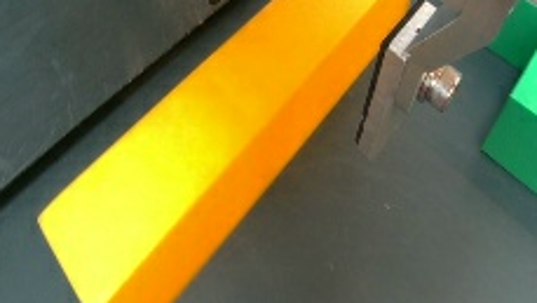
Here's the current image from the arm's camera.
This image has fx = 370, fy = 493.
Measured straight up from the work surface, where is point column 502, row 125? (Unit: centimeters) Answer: around 1.7 centimetres
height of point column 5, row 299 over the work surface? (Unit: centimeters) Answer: around 0.0 centimetres
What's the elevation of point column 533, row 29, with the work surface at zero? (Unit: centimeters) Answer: around 2.0 centimetres
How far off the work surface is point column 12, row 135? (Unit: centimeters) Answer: around 1.8 centimetres
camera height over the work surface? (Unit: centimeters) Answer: around 14.8 centimetres
